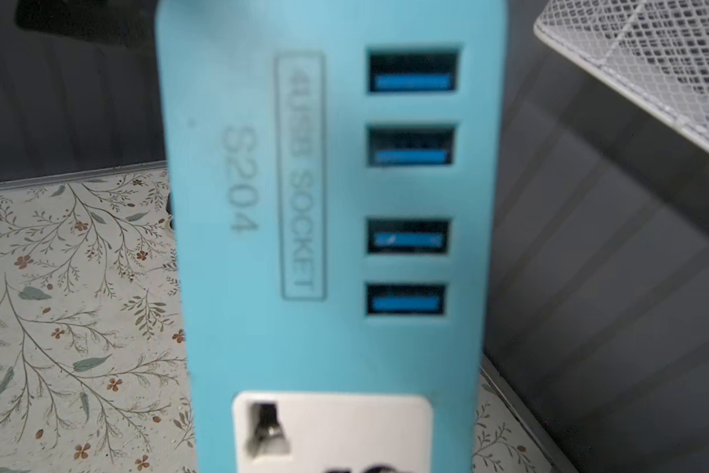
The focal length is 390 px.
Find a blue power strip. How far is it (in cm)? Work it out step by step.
Pixel: (332, 53)
Edge pixels: (181, 280), (486, 280)
Size in the image = 486 - 181 = 305 px
True size: about 4.4 cm
Distance from the camera = focal length * true size / size in the image = 390 * 4.4 / 305 = 5.6 cm
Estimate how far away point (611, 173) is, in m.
0.37
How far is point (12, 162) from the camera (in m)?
0.57
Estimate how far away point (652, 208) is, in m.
0.35
